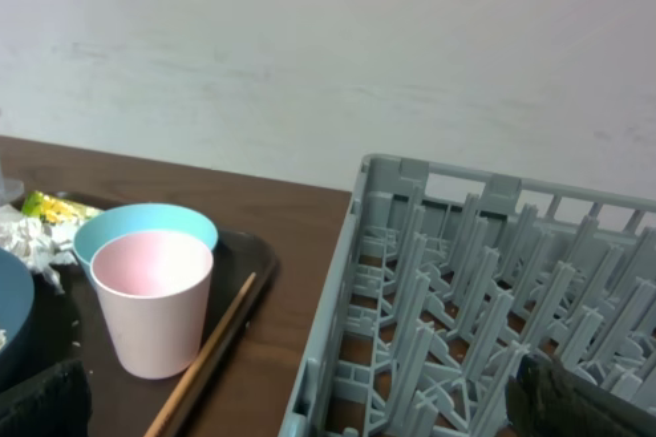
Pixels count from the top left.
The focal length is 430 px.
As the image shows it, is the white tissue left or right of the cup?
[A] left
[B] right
[A] left
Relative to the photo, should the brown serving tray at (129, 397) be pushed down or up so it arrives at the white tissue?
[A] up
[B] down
[A] up
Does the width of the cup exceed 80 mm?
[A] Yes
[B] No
[B] No
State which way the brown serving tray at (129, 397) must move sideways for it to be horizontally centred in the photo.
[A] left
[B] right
[B] right
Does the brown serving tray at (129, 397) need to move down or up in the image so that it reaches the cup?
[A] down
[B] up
[B] up
